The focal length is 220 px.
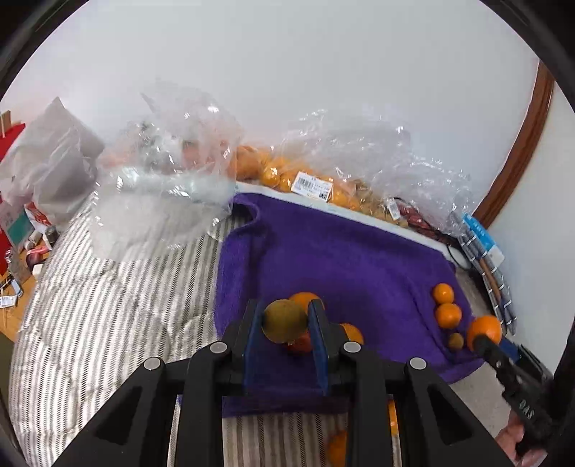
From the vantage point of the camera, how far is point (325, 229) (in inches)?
10.65

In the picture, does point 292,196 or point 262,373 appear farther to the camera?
point 292,196

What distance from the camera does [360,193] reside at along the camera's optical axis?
0.360 metres

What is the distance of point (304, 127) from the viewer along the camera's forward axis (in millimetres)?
339

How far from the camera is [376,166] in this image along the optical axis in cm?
36.8

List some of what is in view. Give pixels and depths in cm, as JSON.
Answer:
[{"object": "red fruit", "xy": [300, 345], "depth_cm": 15.8}, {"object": "brownish fruit", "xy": [456, 341], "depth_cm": 20.2}, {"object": "striped bedsheet", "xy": [107, 305], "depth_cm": 14.2}, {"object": "purple towel", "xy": [341, 251], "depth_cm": 27.5}, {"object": "greenish-yellow round fruit", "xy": [284, 321], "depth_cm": 11.0}]

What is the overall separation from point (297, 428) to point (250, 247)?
158mm

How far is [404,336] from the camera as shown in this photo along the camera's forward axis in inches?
8.30

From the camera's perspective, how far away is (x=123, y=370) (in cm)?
11.4

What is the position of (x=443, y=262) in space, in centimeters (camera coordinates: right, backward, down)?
(27.0, -30.2, 2.3)

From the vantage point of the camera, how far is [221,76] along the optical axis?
0.881ft

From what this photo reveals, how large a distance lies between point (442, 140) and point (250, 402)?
58.4 cm

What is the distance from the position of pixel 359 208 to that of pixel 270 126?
0.206 meters

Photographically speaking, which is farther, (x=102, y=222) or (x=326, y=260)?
(x=326, y=260)

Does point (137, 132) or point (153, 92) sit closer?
point (153, 92)

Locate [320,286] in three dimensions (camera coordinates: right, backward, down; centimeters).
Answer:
(3.8, -22.5, 3.9)

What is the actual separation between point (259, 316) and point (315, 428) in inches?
4.55

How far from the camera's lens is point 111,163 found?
136mm
